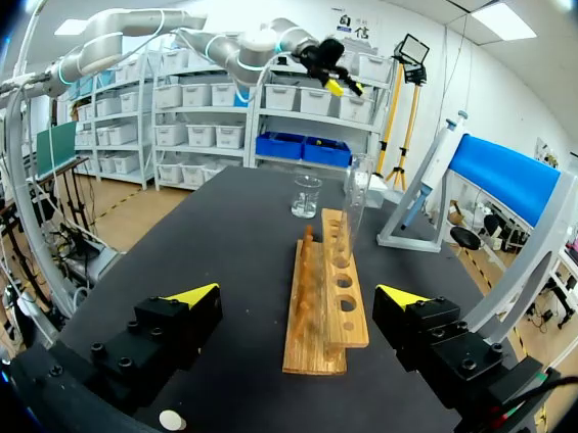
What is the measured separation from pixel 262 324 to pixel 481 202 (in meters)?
3.252

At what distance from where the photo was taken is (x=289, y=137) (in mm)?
2210

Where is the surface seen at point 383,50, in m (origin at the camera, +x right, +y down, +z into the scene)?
(1.016, -1.838, 1.687)

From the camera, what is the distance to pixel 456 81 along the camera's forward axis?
1.634 m

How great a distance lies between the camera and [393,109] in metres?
1.504

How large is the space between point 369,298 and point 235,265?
21.8 cm

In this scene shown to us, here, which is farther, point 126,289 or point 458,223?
point 458,223

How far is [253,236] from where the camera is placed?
41.6 cm

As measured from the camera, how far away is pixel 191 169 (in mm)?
2053

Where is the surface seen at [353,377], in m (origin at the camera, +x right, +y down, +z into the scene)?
(0.069, 0.180, 0.183)

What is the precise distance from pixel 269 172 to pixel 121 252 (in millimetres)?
1434

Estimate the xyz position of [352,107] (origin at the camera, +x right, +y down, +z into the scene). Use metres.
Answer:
(0.531, -0.926, 1.613)

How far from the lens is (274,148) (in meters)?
1.849

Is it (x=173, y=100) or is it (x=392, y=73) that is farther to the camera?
(x=173, y=100)

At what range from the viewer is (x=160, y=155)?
2235 millimetres

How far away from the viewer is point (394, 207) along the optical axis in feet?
2.012

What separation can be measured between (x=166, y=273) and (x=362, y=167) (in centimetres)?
31.3

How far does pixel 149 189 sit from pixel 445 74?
3.890 m

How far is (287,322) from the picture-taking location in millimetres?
253

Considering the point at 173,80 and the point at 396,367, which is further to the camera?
the point at 173,80

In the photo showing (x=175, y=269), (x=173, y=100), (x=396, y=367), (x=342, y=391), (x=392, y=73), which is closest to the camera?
(x=342, y=391)

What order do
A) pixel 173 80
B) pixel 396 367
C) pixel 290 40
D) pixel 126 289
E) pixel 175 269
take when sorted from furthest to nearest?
pixel 173 80
pixel 290 40
pixel 175 269
pixel 126 289
pixel 396 367

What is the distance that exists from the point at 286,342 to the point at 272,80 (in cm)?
233.3
